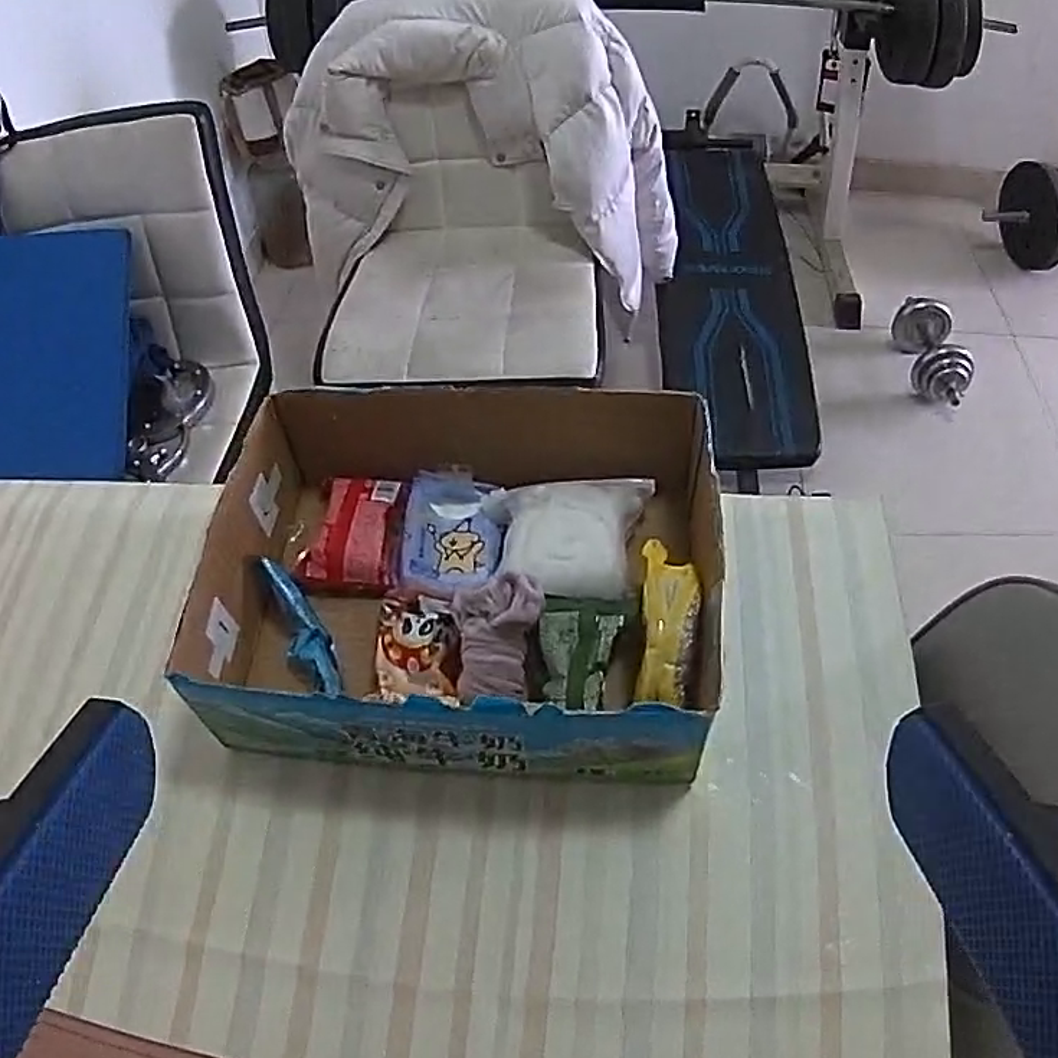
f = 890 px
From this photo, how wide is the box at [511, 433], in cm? Approximately 34.7 centimeters.
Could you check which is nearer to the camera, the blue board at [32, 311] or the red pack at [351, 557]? The red pack.
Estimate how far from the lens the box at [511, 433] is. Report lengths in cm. Approximately 66.3 centimeters.
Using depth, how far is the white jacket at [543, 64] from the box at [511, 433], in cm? Approximately 83.9 centimeters.
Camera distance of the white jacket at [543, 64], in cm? Approximately 127.3 centimeters.
